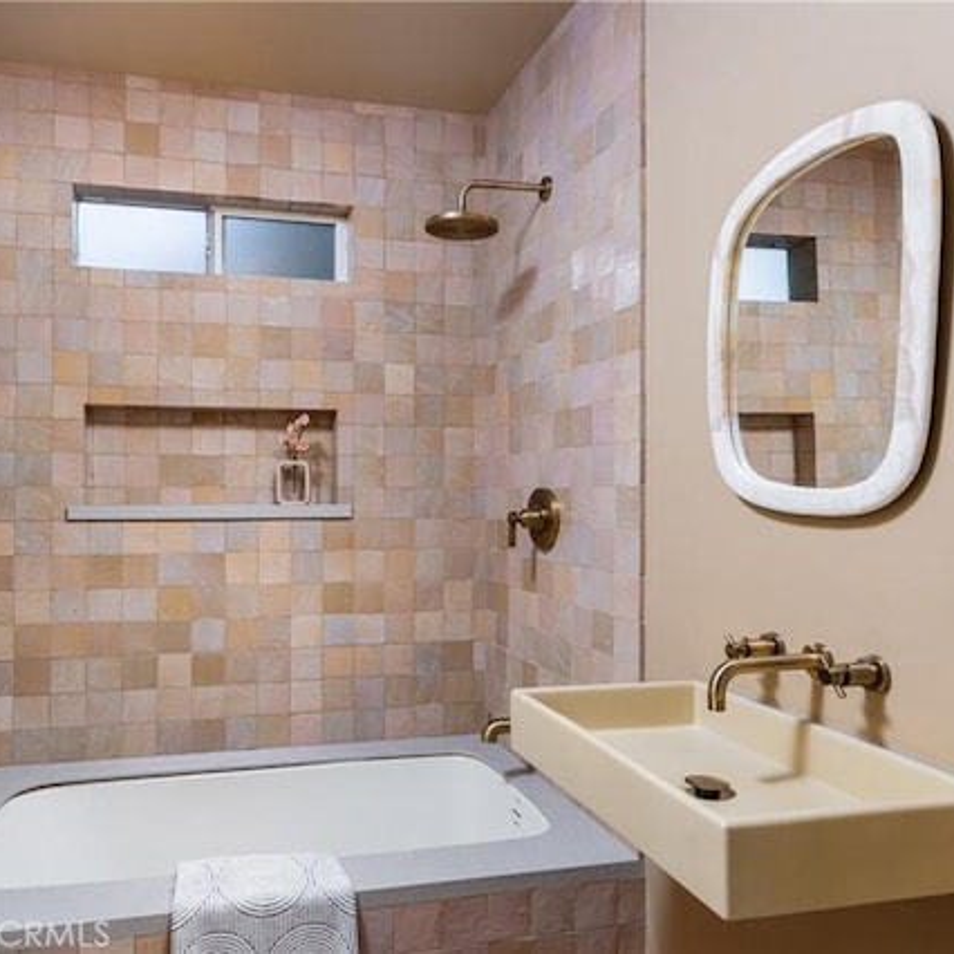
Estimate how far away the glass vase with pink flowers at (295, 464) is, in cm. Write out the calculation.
Edges: (298, 414), (298, 506)
True size ≈ 29.9 cm
Size in the image = 506 - 414 = 92 px
Focal length ≈ 820 px
Distance = focal length * true size / size in the image = 820 * 29.9 / 92 = 266.5 cm
